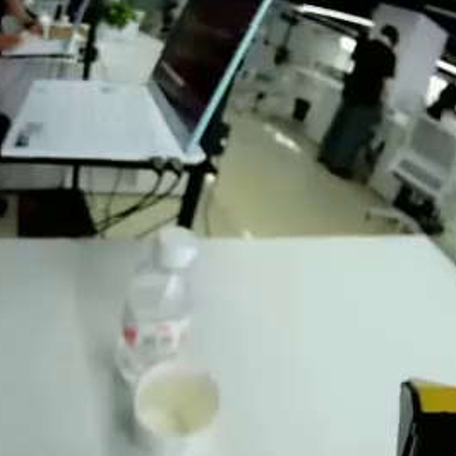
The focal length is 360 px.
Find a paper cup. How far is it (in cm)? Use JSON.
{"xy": [175, 405], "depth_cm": 28.1}
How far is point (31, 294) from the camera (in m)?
0.408
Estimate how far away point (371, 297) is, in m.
0.558
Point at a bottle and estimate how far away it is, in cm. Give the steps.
Pixel: (156, 299)
Edges: (125, 301), (188, 310)
Size in pixels = √((188 − 125)² + (310 − 301)²) = 64 px
Actual size ≈ 5.2 cm
Depth = focal length × actual size ÷ size in pixels = 360 × 5.2 ÷ 64 = 29.2 cm
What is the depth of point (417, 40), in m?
3.661
